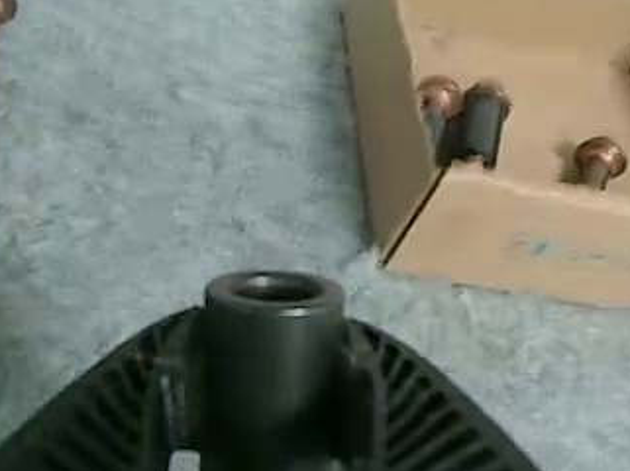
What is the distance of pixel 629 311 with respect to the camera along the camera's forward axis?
32.8 cm

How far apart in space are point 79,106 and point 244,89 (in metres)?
0.066

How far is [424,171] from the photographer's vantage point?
0.270 m

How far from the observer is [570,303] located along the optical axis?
0.322 metres

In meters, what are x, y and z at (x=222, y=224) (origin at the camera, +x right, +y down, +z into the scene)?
(-0.030, -0.004, 0.290)

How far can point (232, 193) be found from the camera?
0.300 metres

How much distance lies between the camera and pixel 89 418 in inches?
3.99

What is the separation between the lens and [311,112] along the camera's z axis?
341 mm

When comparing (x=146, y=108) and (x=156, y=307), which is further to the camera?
(x=146, y=108)

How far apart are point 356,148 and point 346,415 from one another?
228 mm

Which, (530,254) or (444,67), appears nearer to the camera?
(530,254)

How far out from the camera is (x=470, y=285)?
309mm

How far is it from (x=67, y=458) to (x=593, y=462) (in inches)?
8.68

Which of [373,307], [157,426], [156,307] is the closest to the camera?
[157,426]

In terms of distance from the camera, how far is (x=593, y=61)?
16.88 inches

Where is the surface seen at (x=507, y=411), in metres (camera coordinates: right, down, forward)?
(0.060, 0.055, 0.281)

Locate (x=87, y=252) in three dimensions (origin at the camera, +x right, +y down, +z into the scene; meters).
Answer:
(-0.068, 0.005, 0.265)

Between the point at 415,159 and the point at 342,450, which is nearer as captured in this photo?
the point at 342,450

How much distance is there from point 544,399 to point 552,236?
0.171 ft

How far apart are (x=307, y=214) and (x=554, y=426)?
0.345 ft

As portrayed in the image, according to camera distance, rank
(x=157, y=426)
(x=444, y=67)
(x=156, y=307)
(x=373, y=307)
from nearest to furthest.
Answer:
(x=157, y=426), (x=156, y=307), (x=373, y=307), (x=444, y=67)

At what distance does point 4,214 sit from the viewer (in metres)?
0.263

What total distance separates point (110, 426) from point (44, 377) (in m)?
0.143
